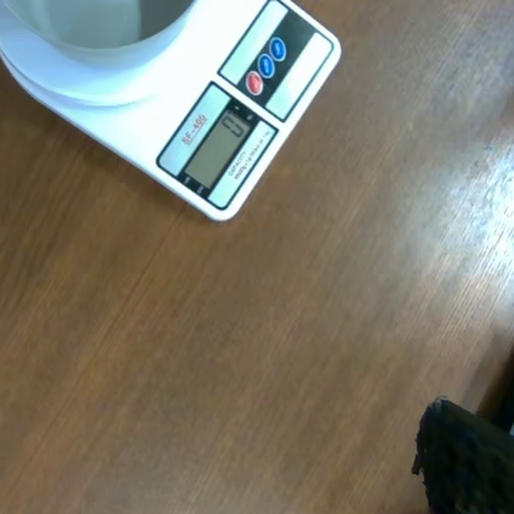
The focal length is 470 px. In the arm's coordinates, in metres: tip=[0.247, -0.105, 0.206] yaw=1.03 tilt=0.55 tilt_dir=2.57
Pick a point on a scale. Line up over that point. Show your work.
Scale: pixel (196, 112)
Spot straight below the gripper: (202, 338)
Gap right in the picture ≈ -0.006 m
Gap up in the picture ≈ 0.149 m
Picture right, in the arm's axes = (cos(yaw), sin(yaw)) = (cos(1.03), sin(1.03)) = (0.515, 0.857)
Picture up, in the arm's axes = (-sin(yaw), cos(yaw)) = (-0.857, 0.515)
Move = gap right * picture right + gap up * picture up = -0.006 * (0.515, 0.857) + 0.149 * (-0.857, 0.515) = (-0.131, 0.072) m
Target = tip + move = (0.247, -0.105) + (-0.131, 0.072) = (0.116, -0.033) m
Length of the move = sqrt((-0.131)^2 + 0.072^2) = 0.149 m
Lined up before moving (within 0.02 m)? 0.149 >= 0.02, so no
